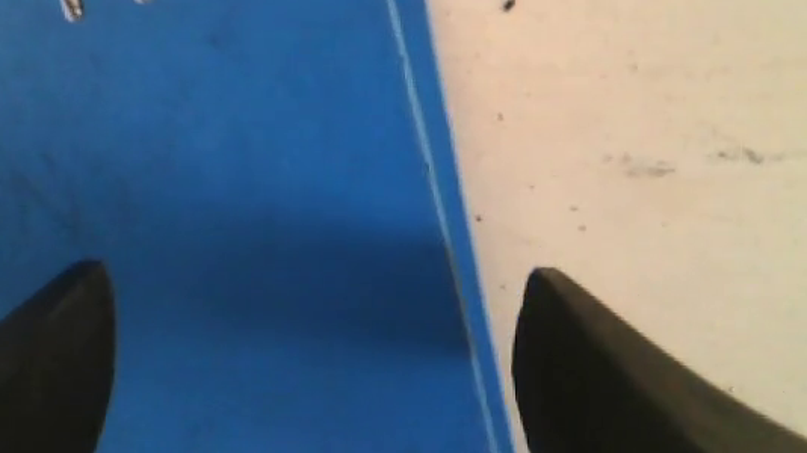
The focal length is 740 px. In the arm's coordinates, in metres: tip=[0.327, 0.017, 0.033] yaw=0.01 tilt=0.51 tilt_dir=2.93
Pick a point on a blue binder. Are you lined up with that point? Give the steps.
Blue binder: pixel (177, 86)
Spot straight below the gripper: (379, 258)
Error right in the picture ≈ -0.045 m
Error up in the picture ≈ 0.028 m
Picture right, in the arm's axes = (cos(yaw), sin(yaw)) = (cos(0.01), sin(0.01)) = (1.000, 0.010)
Picture up, in the arm's axes = (-sin(yaw), cos(yaw)) = (-0.010, 1.000)
Move = error right × picture right + error up × picture up = -0.045 × (1.000, 0.010) + 0.028 × (-0.010, 1.000) = (-0.045, 0.028) m
New position = tip + move = (0.327, 0.017) + (-0.045, 0.028) = (0.282, 0.045) m
Length of the move = √((-0.045)² + 0.028²) = 0.053 m
Lined up (within 0.02 m)? 0.053 ≥ 0.02, so no
